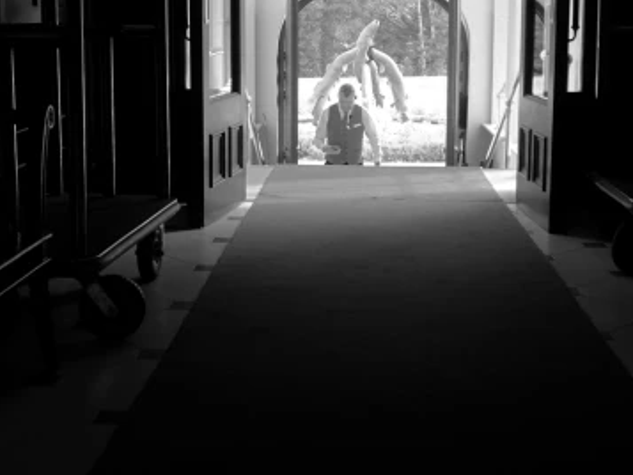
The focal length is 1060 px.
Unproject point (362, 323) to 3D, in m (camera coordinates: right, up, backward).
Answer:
(0.17, -0.31, -3.89)

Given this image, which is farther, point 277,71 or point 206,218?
point 277,71

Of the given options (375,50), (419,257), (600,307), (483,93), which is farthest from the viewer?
(375,50)

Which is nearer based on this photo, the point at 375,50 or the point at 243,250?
the point at 243,250

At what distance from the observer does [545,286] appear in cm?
444

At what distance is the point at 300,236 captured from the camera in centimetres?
552

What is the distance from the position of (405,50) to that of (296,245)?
558 inches

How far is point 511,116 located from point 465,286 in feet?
23.2

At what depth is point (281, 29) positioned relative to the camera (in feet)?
41.8

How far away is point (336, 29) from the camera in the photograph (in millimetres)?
18518

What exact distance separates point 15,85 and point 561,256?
2.60m

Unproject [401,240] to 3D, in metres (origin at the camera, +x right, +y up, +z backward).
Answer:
(0.44, -0.01, -5.43)

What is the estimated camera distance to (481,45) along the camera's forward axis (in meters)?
12.6

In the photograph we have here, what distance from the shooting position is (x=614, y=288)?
4.41m

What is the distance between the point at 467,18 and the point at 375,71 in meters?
3.90

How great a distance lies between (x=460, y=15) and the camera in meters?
12.6

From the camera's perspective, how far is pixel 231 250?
16.9 feet

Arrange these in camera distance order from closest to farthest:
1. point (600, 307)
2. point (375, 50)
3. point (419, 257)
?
point (600, 307) < point (419, 257) < point (375, 50)

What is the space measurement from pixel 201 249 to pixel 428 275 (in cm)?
118

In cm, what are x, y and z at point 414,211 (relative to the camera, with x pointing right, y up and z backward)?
(57, 15, -622)

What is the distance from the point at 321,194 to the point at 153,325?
3.10 metres

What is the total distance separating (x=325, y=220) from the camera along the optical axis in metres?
5.95
